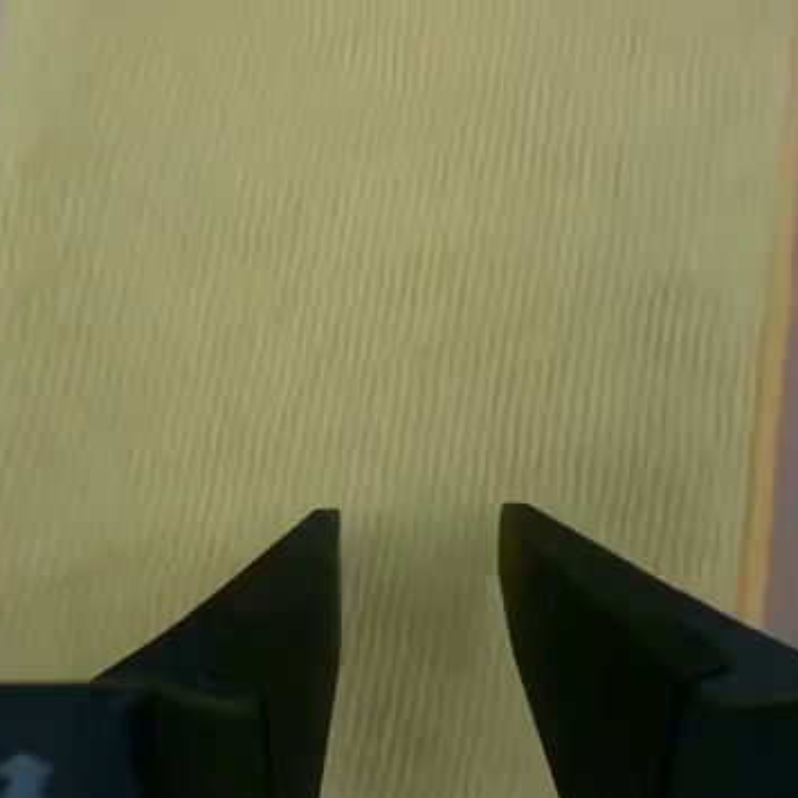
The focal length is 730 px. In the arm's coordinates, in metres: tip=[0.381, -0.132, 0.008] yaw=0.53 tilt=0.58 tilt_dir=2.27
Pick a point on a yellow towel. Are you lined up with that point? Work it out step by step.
Yellow towel: at (358, 261)
Going straight down, the gripper lands at: (417, 543)
Error right in the image ≈ -0.009 m
Error up in the image ≈ 0.050 m
Image right, in the arm's axes = (cos(yaw), sin(yaw)) = (cos(0.53), sin(0.53)) = (0.863, 0.506)
Image up, in the arm's axes = (-sin(yaw), cos(yaw)) = (-0.506, 0.863)
Move = error right * image right + error up * image up = -0.009 * (0.863, 0.506) + 0.050 * (-0.506, 0.863) = (-0.033, 0.039) m
Goal = tip + move = (0.381, -0.132) + (-0.033, 0.039) = (0.348, -0.093) m
Length of the move = sqrt((-0.033)^2 + 0.039^2) = 0.051 m
Lined up (within 0.02 m)? 0.051 >= 0.02, so no
